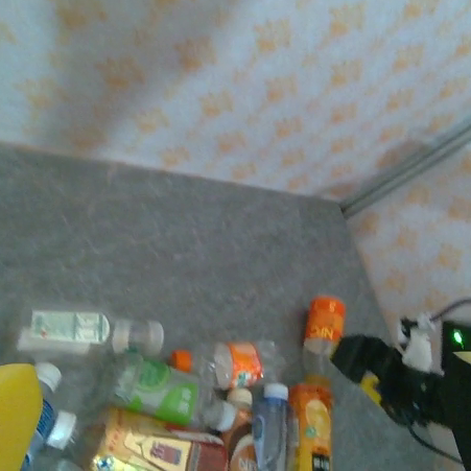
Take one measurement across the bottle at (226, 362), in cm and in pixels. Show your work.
True size ≈ 5.4 cm
Edge pixels: (226, 342), (228, 387)
Apparent size = √((228 − 226)² + (387 − 342)²) = 45 px
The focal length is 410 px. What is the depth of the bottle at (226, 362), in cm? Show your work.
Distance from the camera = focal length × true size / apparent size = 410 × 5.4 / 45 = 49.2 cm
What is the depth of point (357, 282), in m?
0.853
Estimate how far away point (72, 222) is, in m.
0.536
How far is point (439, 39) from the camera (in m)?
0.566
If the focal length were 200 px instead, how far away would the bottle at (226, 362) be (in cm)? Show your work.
Distance from the camera = focal length × true size / apparent size = 200 × 5.4 / 45 = 24.0 cm
